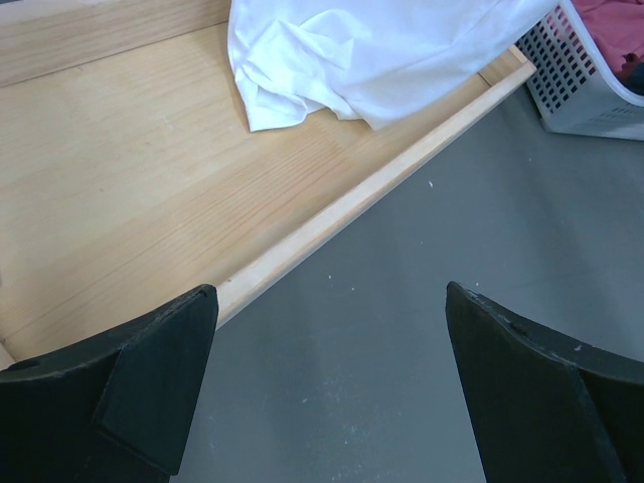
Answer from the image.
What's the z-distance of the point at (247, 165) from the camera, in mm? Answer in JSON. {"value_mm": 314}
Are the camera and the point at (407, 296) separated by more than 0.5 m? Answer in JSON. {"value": false}
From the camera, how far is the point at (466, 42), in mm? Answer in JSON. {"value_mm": 250}
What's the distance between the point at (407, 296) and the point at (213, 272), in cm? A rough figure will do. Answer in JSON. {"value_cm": 16}
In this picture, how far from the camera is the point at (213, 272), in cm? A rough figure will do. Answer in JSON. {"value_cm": 27}
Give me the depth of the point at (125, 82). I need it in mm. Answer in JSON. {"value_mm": 301}
